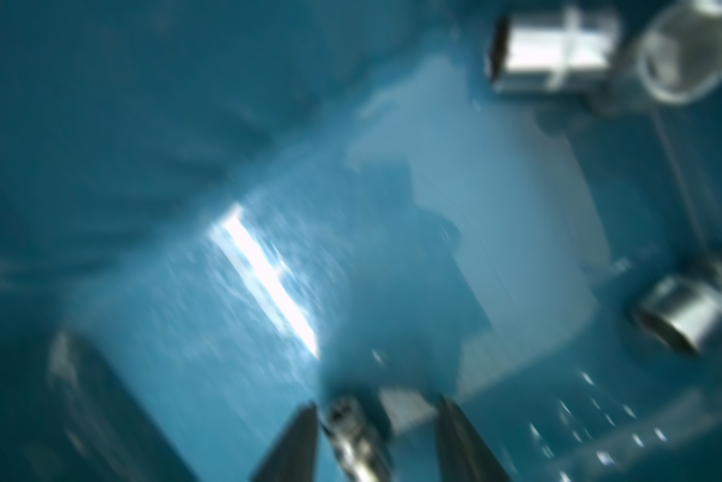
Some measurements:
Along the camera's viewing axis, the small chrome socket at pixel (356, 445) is 10 centimetres out.
